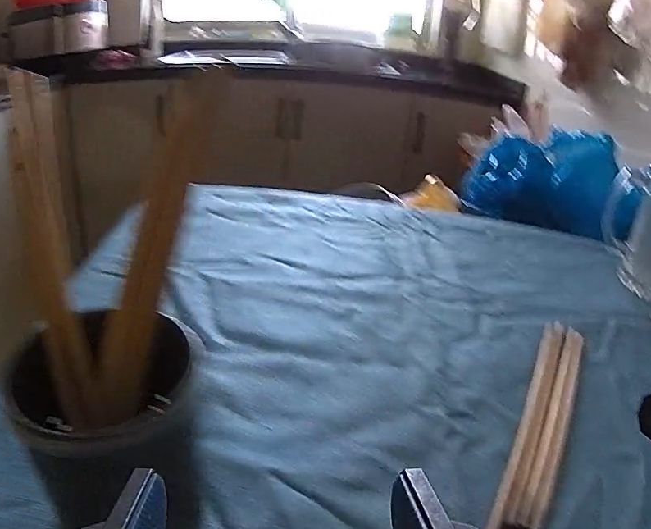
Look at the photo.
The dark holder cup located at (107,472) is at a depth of 6.1 inches.
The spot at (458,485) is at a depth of 10.5 inches.
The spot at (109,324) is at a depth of 7.9 inches.
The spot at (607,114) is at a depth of 37.9 inches.
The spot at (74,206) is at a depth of 62.8 inches.
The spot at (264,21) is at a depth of 75.9 inches.
